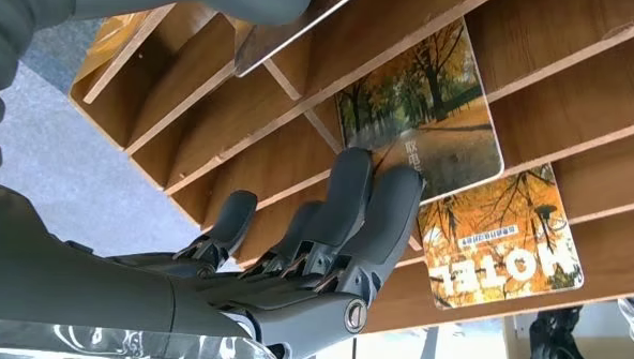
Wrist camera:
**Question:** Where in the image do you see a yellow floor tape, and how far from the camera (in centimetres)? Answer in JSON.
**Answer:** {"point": null, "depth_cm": null}

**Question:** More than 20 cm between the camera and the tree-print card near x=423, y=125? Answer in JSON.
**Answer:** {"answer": false}

